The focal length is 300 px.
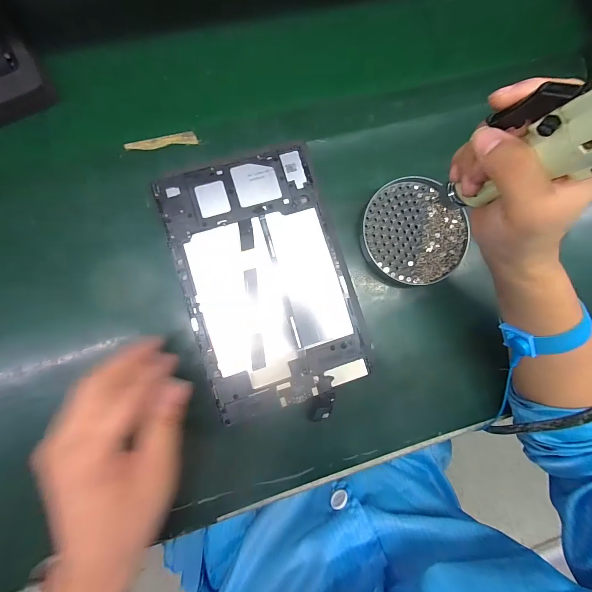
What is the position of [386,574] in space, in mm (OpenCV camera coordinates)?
(85, 260, 295)

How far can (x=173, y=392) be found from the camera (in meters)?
0.251

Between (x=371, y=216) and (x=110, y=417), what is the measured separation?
287 mm

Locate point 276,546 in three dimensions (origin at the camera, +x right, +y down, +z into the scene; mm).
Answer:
(-18, 250, 321)

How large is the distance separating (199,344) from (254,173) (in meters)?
0.174

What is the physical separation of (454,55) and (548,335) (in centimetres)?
34.8

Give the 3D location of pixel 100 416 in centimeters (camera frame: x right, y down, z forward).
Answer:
(-13.5, 8.3, 22.5)

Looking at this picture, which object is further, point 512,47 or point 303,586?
point 512,47

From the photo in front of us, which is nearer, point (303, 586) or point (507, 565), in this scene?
point (507, 565)

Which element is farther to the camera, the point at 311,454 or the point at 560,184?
the point at 311,454

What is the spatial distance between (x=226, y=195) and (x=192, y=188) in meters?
0.032

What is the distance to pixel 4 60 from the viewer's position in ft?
0.958

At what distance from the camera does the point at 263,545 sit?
325mm

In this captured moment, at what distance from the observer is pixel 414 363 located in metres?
0.332

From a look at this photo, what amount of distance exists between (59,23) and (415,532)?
682 millimetres

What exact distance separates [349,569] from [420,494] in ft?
0.403

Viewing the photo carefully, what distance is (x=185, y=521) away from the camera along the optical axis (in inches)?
12.19

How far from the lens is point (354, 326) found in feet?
0.991

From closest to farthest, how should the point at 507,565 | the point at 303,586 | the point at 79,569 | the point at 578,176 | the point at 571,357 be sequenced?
1. the point at 578,176
2. the point at 79,569
3. the point at 507,565
4. the point at 571,357
5. the point at 303,586

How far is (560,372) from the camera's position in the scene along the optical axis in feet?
0.908

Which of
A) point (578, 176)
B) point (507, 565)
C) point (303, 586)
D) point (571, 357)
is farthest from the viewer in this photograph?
point (303, 586)

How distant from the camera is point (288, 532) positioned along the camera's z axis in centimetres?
32.8

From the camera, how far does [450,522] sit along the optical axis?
1.019 feet
